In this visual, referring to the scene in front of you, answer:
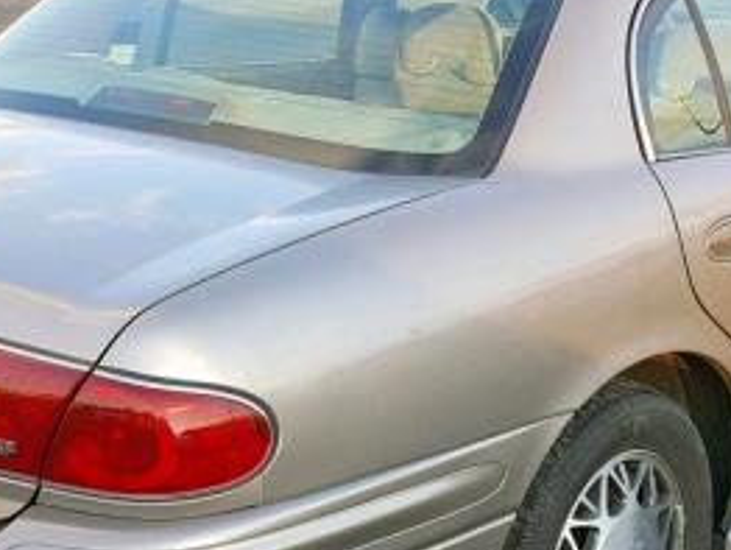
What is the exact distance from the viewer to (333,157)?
3.08 m

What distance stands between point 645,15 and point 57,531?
1.56 m

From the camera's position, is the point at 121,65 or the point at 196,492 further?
the point at 121,65

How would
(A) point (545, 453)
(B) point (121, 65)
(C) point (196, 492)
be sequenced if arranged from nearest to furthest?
(C) point (196, 492) → (A) point (545, 453) → (B) point (121, 65)

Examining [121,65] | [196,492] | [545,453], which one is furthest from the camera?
[121,65]

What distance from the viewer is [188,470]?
2469 mm

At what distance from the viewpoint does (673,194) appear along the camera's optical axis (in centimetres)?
320

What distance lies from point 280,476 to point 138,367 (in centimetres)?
26

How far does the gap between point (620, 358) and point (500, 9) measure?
2.44ft

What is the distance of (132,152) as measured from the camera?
10.2 ft

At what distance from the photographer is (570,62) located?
126 inches

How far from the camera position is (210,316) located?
2.50 metres

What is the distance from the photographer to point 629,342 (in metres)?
3.05

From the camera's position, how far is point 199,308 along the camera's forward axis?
2.50m

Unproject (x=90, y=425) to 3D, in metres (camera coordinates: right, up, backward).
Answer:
(-0.38, -0.21, -2.47)

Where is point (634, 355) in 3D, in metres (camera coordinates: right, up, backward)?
(0.47, -0.14, -3.06)

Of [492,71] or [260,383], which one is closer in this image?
[260,383]

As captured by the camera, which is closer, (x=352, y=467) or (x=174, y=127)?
(x=352, y=467)

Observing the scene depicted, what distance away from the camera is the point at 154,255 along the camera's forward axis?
262 cm

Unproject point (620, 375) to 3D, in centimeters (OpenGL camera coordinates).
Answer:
(46, -18, -315)

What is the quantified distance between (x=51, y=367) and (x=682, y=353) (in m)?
1.26

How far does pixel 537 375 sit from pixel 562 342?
0.26ft

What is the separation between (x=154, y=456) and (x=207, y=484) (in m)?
0.09
